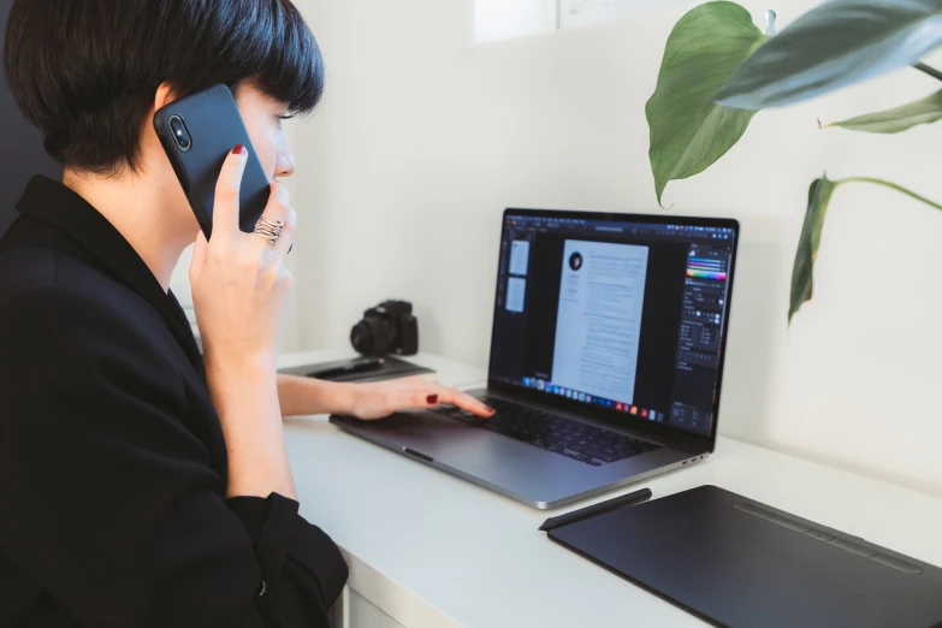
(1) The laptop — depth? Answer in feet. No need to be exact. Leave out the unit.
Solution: 5
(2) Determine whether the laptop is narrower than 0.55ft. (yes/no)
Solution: no
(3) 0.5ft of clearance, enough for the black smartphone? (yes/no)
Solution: yes
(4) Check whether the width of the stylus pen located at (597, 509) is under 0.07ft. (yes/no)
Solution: yes
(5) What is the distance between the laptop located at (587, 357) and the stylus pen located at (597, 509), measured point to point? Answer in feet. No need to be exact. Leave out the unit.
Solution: 1
